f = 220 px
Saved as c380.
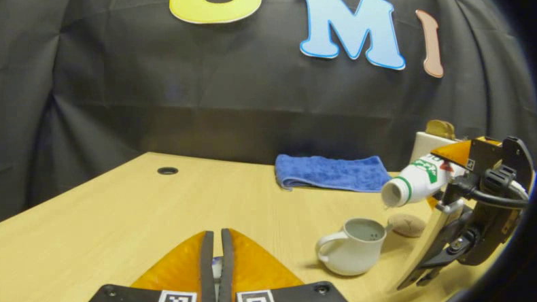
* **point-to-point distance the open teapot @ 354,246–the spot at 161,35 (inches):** 30
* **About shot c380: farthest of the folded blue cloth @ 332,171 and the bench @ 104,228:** folded blue cloth
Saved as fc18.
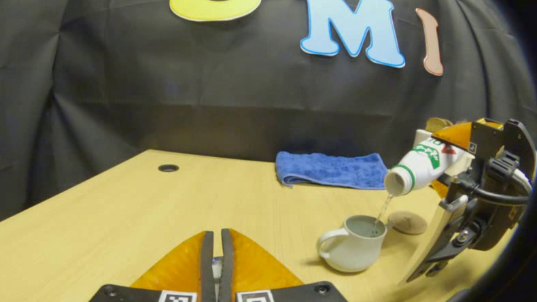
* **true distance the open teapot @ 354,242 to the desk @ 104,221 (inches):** 15
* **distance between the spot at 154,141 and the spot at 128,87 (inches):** 9
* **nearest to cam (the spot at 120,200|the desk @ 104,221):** desk @ 104,221
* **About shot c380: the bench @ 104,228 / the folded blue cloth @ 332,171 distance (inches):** 23
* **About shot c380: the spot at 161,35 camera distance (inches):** 21
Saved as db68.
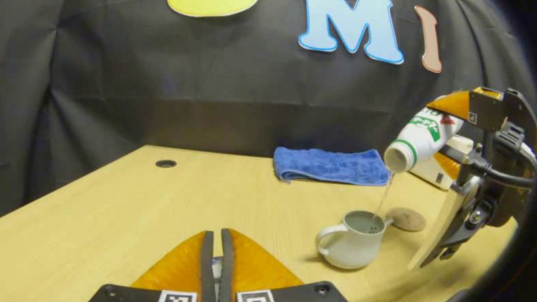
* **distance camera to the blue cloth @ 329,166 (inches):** 24
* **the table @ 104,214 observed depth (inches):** 11
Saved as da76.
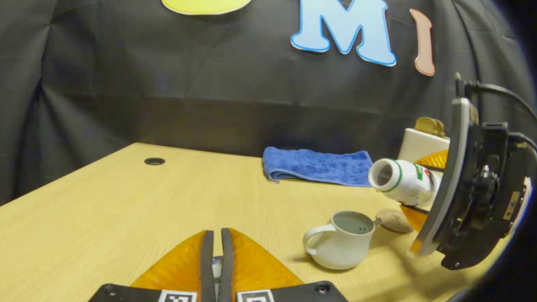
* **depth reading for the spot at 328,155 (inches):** 28
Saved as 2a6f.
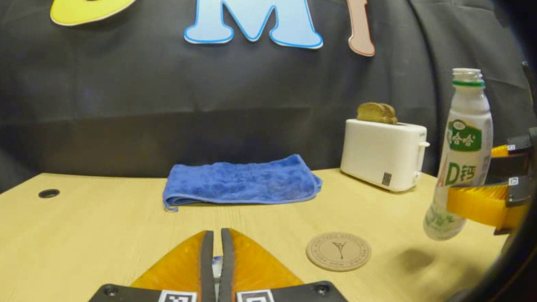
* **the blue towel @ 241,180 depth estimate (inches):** 20
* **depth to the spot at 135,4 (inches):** 15
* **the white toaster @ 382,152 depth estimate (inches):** 20
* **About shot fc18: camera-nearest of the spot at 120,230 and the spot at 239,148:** spot at 120,230
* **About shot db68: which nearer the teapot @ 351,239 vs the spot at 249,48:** teapot @ 351,239
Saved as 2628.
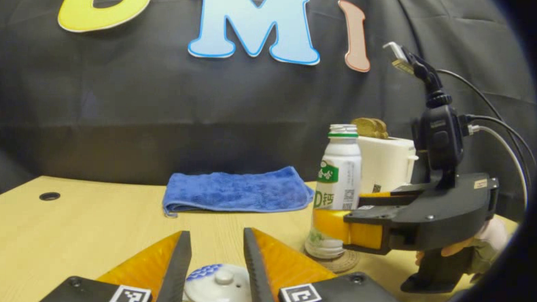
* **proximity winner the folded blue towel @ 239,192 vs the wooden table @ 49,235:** wooden table
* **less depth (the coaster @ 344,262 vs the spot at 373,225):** spot at 373,225
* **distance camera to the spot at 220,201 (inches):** 18
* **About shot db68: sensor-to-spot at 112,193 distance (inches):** 14
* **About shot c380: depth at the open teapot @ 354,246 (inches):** 9
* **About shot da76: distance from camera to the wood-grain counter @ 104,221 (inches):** 10
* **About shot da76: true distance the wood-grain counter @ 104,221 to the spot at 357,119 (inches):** 29
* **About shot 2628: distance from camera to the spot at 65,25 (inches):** 12
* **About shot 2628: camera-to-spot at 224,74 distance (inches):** 22
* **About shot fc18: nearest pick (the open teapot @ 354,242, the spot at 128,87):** open teapot @ 354,242
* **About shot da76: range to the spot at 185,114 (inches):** 25
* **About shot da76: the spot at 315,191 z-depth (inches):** 20
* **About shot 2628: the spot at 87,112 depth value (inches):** 17
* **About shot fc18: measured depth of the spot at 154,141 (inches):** 27
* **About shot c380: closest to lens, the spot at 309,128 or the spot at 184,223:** spot at 184,223
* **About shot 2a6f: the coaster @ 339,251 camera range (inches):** 11
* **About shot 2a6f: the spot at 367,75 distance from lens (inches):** 26
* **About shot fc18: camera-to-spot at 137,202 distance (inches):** 14
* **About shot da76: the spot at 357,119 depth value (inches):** 27
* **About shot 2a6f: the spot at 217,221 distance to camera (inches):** 14
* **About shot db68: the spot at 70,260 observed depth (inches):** 6
